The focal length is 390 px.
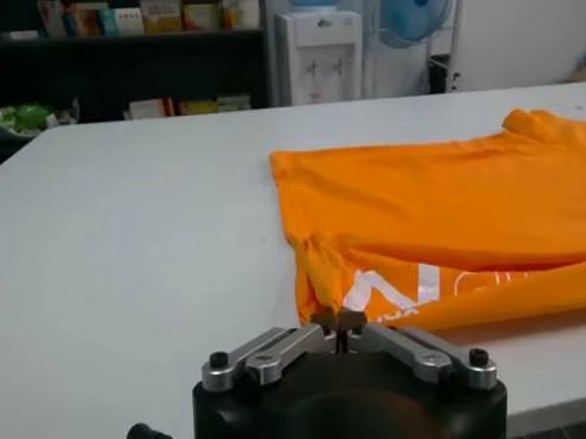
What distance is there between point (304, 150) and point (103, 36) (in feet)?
4.607

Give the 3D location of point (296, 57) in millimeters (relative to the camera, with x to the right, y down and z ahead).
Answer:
(16, -612, 1491)

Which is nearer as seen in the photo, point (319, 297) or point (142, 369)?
point (142, 369)

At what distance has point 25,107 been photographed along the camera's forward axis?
1.587m

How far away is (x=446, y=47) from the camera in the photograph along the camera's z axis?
1.911 metres

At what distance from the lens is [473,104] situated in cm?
65.2

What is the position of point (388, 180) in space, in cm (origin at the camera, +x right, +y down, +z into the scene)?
(10.4, -4.2, 41.9)

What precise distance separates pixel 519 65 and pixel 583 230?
2168 mm

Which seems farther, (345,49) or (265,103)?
(265,103)

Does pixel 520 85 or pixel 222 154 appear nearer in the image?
pixel 222 154

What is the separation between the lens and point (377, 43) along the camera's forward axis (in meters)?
1.820

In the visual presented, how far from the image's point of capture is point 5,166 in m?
0.532

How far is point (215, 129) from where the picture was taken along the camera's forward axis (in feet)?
2.008

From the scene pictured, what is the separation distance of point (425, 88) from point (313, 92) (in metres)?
0.737

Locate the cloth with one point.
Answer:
(327, 292)

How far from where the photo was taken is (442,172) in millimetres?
427

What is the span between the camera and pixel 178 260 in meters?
0.323

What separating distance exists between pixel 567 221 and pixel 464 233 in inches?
3.82
